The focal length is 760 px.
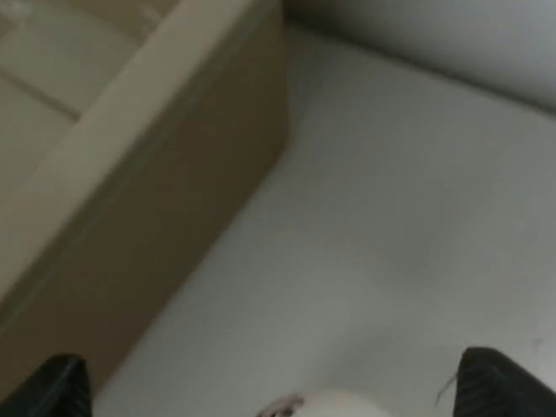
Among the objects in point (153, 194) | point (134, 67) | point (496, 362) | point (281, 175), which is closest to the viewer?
point (496, 362)

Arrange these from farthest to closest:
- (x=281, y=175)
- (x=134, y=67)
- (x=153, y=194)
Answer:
(x=281, y=175)
(x=153, y=194)
(x=134, y=67)

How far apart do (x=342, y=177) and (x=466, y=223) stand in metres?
0.038

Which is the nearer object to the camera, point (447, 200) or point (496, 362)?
point (496, 362)

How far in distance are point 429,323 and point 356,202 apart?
0.042 meters

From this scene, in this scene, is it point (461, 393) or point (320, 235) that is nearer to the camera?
point (461, 393)

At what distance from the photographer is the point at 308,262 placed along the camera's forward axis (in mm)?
211

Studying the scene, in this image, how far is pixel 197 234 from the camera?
204mm

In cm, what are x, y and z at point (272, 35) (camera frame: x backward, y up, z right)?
(-17.7, 4.0, -0.1)

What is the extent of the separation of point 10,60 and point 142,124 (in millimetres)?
185

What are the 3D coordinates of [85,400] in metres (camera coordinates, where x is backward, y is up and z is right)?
(-0.114, -0.029, -0.029)

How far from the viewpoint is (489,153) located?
21.1 centimetres

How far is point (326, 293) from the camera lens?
20.4 cm

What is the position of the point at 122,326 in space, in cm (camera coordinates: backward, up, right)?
(-19.5, -3.0, -4.0)

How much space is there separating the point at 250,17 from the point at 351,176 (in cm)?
8.9

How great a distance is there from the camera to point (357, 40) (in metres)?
0.254

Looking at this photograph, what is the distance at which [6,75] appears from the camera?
0.951 feet

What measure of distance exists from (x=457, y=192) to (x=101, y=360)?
104 millimetres

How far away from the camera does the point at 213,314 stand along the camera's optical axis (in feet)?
0.693

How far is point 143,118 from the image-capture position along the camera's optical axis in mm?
131

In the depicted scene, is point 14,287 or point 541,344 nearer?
point 14,287

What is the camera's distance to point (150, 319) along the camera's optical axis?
211 millimetres
